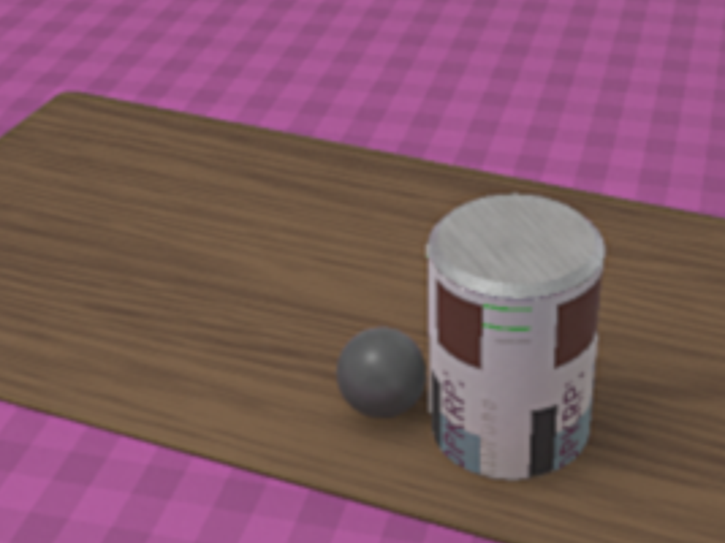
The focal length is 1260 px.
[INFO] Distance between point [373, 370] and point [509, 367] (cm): 7.8 cm
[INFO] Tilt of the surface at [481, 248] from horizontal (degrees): 0°
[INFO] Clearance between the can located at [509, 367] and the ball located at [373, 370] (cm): 0.4 cm
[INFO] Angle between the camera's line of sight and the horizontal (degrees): 36°
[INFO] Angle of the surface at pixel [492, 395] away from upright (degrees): 0°
